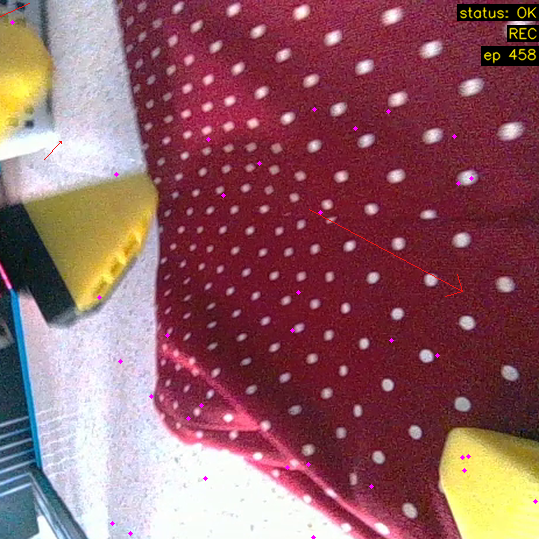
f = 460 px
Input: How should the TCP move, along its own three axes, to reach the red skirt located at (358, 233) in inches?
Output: right: 1.8 inches, then up: 0.9 inches, then forward: 2.8 inches
